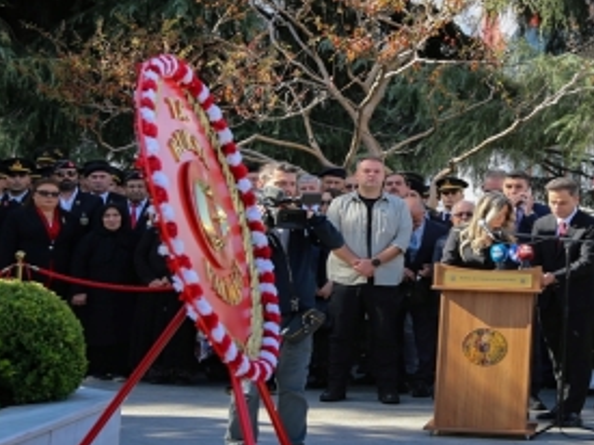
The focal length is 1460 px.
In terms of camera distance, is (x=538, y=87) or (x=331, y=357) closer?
(x=331, y=357)

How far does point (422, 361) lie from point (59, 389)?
6.50 meters

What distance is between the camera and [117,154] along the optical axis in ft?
67.1

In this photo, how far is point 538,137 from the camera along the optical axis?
1987 cm

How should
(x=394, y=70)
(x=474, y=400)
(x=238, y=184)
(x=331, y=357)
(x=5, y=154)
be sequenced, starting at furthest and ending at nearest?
(x=5, y=154)
(x=394, y=70)
(x=331, y=357)
(x=474, y=400)
(x=238, y=184)

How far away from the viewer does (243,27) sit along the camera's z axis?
19518 mm

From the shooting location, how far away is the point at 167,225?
4.61m

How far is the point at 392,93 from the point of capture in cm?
2085

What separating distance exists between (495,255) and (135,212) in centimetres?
516

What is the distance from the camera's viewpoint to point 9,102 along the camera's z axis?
21.1 metres

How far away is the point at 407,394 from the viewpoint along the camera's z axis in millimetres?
13366

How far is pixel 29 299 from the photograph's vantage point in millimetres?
7188

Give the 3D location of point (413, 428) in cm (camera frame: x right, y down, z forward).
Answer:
(87, 153, 1088)

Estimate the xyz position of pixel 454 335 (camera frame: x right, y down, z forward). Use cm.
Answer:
(113, 82, 1048)

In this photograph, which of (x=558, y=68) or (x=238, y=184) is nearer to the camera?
(x=238, y=184)

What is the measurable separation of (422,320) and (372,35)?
513cm

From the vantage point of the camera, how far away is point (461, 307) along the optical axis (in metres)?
10.5

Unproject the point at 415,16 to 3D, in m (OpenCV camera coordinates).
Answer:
(1.39, -2.42, 17.06)

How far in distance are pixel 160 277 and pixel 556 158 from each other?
29.2ft

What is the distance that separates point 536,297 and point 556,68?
28.6 ft

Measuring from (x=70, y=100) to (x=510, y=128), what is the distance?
5.55 metres

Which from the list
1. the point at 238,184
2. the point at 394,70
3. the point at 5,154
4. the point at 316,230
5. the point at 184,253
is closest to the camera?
the point at 184,253

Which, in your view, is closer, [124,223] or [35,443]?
[35,443]
